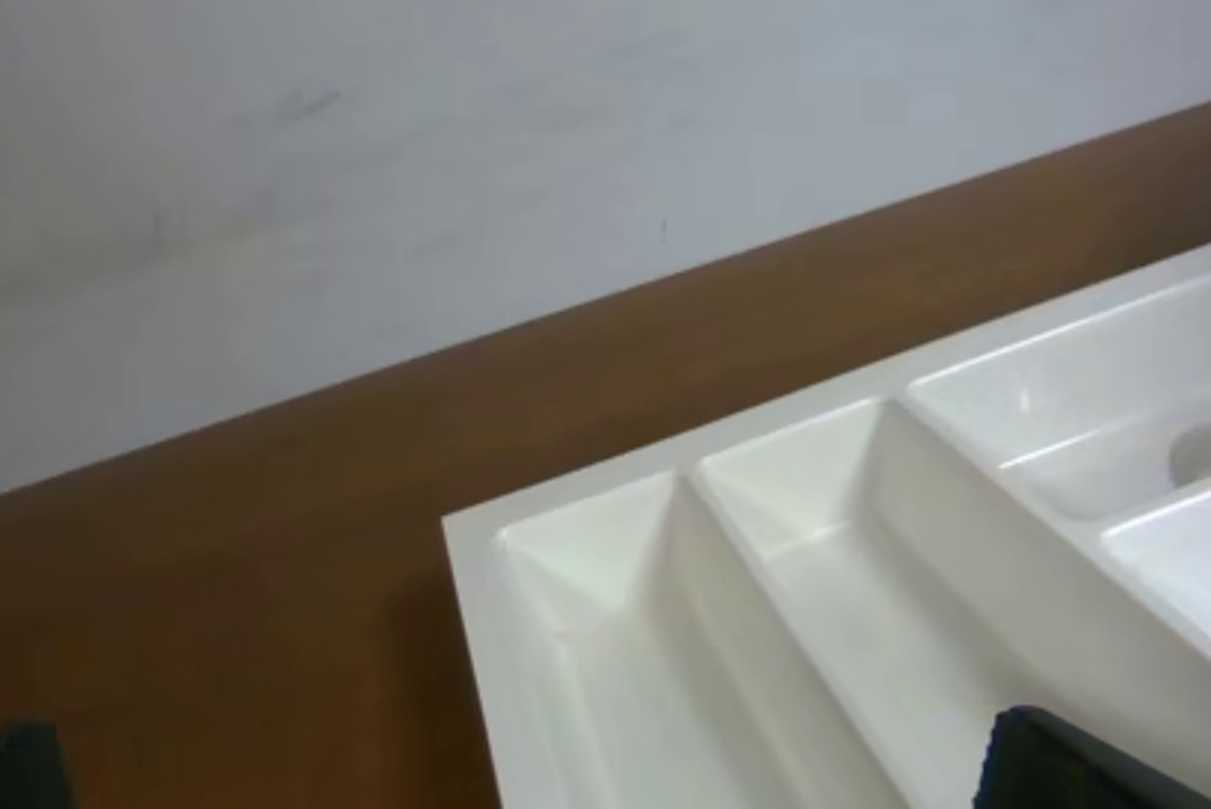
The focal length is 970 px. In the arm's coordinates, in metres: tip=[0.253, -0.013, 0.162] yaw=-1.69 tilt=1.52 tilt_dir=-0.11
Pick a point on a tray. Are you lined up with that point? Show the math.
Tray: pixel (901, 555)
Going straight down, the gripper lands: below the image
Offset right in the image: about 0.093 m
Offset up in the image: about 0.223 m
Image right, in the arm's axes = (cos(yaw), sin(yaw)) = (cos(-1.69), sin(-1.69)) = (-0.119, -0.993)
Image up, in the arm's axes = (-sin(yaw), cos(yaw)) = (0.993, -0.119)
Move = offset right * image right + offset up * image up = 0.093 * (-0.119, -0.993) + 0.223 * (0.993, -0.119) = (0.210, -0.119) m
Target = tip + move = (0.253, -0.013) + (0.210, -0.119) = (0.463, -0.132) m
Length of the move = sqrt(0.210^2 + (-0.119)^2) = 0.241 m
Lined up (within 0.02 m)? 0.241 >= 0.02, so no
